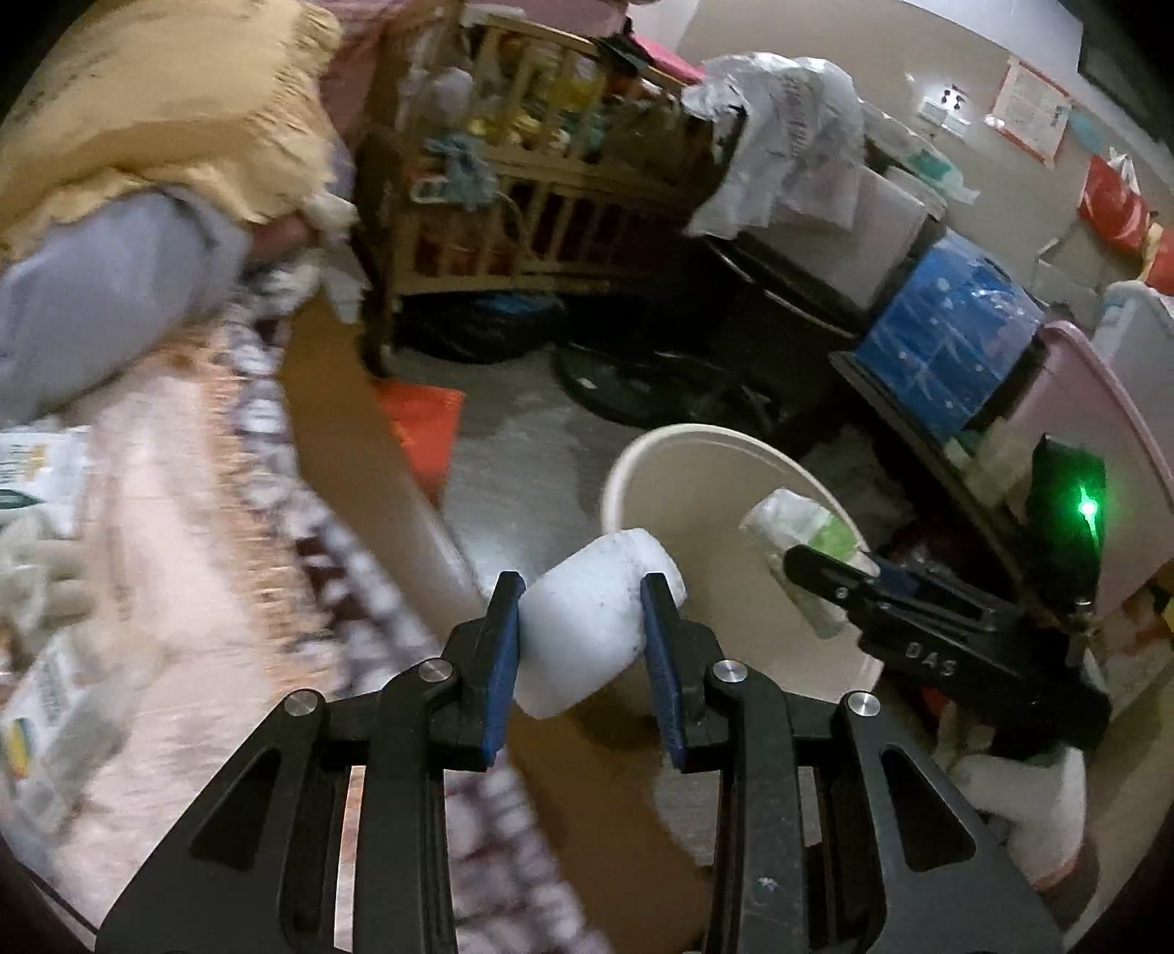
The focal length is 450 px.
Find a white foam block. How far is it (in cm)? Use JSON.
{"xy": [599, 624], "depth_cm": 11.9}
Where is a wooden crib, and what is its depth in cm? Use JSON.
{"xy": [529, 184], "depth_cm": 81.3}
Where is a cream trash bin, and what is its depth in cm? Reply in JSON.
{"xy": [734, 441], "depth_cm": 40.1}
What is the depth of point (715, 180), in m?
0.773
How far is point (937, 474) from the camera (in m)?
0.646
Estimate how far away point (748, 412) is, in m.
1.293
